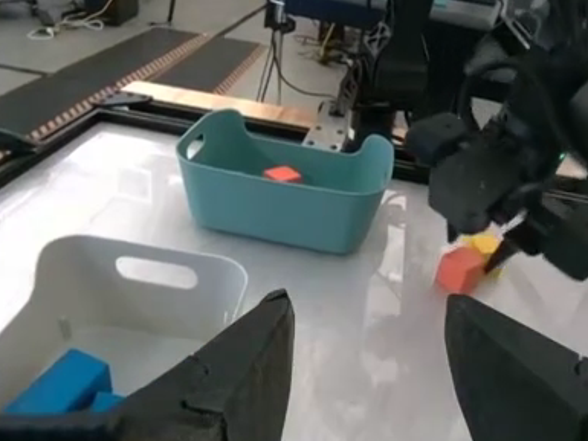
Input: Which way could the red block @ (460, 276) slide in the image and risk hitting the blue block @ (63, 391), right or left?
Output: left
Input: Switching sharp focus from the blue block @ (63, 391) to the red block @ (460, 276), should the focus distance move farther or nearer?
Output: farther
Input: If the red block @ (460, 276) got shoved toward the blue block @ (63, 391), would it move to the right from the camera's view?
Output: no
